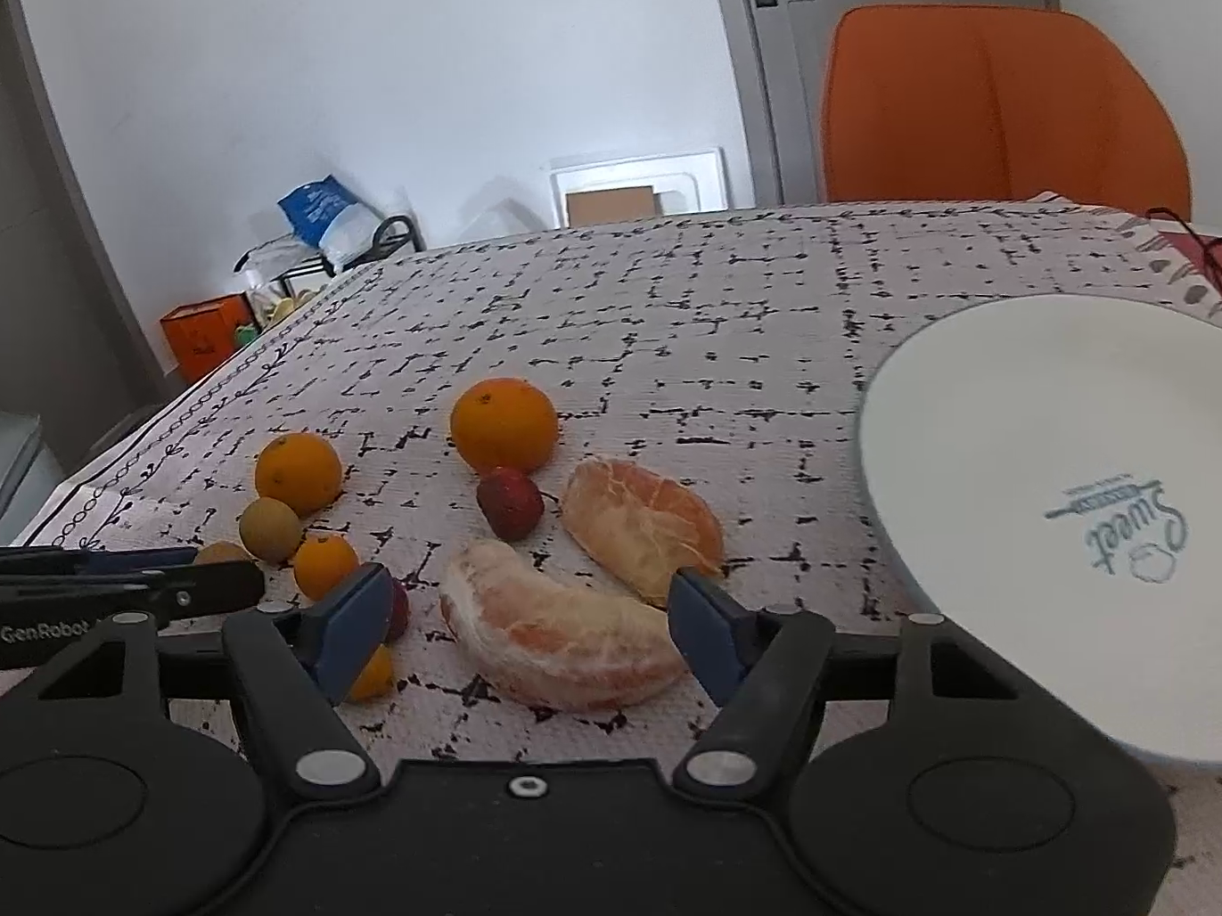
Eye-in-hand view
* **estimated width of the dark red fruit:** 2.1cm.
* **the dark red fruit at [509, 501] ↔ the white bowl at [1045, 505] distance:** 18.4cm.
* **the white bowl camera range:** 16.6cm.
